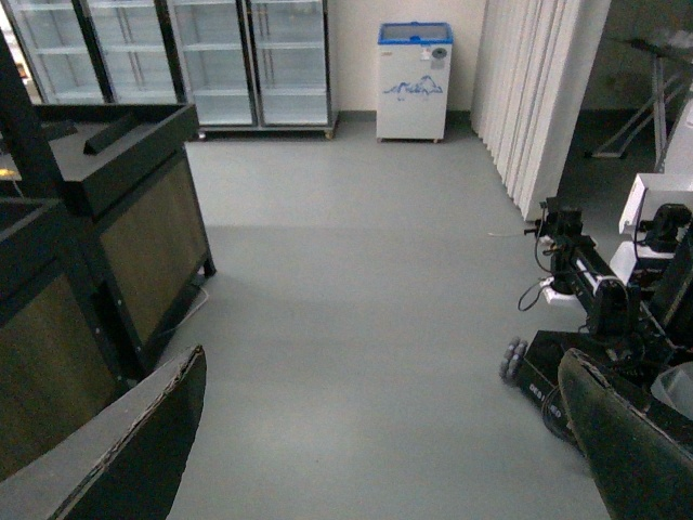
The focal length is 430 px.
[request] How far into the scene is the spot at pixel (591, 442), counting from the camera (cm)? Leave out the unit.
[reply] 8.9
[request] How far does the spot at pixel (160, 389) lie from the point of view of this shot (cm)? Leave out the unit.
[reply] 8.1
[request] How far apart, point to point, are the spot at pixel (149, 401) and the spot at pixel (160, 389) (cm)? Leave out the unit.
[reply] 0.4
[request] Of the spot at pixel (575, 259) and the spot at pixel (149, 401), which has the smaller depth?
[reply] spot at pixel (149, 401)
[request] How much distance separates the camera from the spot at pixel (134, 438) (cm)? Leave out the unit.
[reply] 7.2
